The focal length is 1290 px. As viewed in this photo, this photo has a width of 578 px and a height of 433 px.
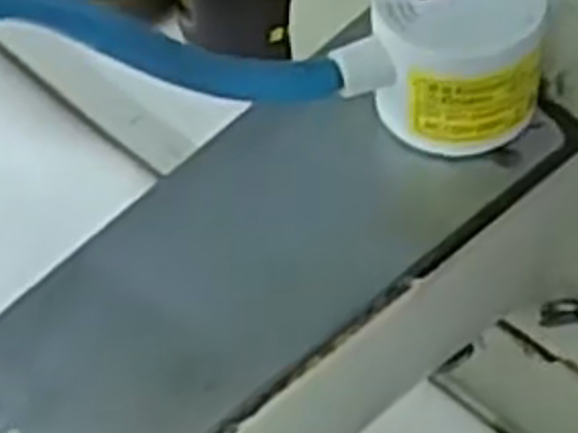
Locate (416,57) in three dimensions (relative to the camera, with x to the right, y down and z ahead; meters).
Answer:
(0.026, -0.032, 0.259)

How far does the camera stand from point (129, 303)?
0.256 meters

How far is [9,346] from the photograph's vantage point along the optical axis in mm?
250

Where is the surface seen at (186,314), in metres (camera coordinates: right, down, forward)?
(-0.020, 0.019, 0.255)

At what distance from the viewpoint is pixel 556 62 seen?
29.2 cm

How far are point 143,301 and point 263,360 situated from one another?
27 mm

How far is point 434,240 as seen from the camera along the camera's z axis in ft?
0.863

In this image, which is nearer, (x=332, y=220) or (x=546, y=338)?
(x=332, y=220)

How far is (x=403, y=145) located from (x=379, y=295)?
0.123 feet

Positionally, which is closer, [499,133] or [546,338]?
[499,133]

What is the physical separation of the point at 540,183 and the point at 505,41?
0.112ft

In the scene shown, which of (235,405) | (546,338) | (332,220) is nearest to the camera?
(235,405)

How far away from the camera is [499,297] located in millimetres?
286

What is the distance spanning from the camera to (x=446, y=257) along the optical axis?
263mm

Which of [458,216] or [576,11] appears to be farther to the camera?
[576,11]

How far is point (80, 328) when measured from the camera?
252mm

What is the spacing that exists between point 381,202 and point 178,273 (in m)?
0.045

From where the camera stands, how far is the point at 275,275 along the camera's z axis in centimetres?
26.1

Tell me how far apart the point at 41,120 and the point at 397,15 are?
26.1 centimetres

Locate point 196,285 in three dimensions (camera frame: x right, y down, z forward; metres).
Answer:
(-0.018, 0.014, 0.259)

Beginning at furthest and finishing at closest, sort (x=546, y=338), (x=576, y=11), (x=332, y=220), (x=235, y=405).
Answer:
(x=546, y=338) > (x=576, y=11) > (x=332, y=220) > (x=235, y=405)

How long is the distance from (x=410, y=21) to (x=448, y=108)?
0.020m

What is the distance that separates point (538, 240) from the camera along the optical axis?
282mm
